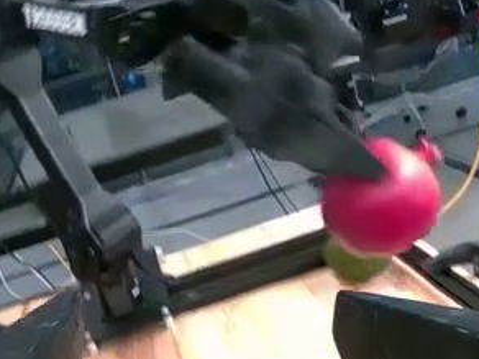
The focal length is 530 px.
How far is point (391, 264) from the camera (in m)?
0.68
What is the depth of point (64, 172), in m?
0.66
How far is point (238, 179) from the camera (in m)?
3.67
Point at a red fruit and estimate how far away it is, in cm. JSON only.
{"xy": [379, 213], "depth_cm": 35.9}
